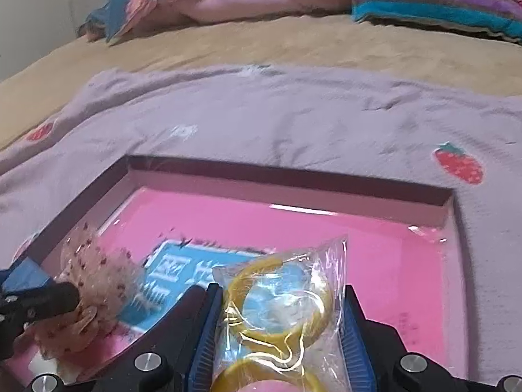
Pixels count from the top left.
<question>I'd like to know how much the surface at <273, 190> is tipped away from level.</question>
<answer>approx. 72°</answer>
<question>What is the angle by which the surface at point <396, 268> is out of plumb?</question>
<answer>approx. 89°</answer>
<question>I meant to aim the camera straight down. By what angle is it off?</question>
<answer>approx. 53°</answer>
